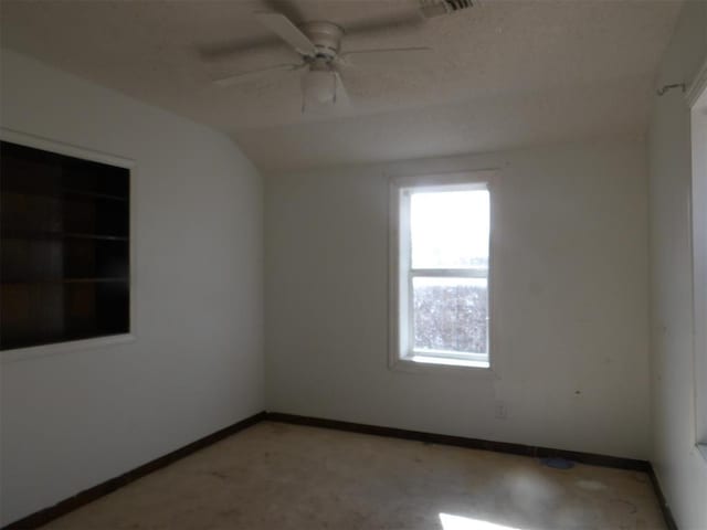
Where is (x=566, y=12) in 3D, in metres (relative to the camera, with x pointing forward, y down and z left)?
(2.05, -1.09, -0.92)

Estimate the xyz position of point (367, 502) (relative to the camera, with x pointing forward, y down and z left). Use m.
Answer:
(2.79, 1.41, -0.08)

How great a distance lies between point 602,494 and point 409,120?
2.73m

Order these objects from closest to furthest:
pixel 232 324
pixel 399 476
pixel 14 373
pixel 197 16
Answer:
pixel 197 16
pixel 14 373
pixel 399 476
pixel 232 324

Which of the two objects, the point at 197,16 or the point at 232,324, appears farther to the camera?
the point at 232,324

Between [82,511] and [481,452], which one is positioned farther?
[481,452]

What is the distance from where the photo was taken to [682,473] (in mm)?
2186

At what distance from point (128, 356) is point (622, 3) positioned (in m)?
3.28

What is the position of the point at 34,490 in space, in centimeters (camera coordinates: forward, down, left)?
(252, 121, 170)

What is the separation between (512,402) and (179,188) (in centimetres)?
294

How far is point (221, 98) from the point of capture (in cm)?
311

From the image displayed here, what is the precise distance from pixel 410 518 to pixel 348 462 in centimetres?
85

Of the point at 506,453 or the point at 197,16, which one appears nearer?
the point at 197,16

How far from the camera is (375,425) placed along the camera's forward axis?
3957mm

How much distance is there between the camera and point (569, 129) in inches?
129

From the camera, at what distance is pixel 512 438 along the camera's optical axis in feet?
11.6

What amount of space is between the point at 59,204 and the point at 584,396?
3.71m

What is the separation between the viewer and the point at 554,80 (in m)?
2.79

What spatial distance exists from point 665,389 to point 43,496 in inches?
136

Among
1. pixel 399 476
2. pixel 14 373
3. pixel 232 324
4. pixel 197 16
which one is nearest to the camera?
pixel 197 16

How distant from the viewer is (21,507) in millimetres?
2451

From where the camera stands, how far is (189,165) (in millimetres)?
3562

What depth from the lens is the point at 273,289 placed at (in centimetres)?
439
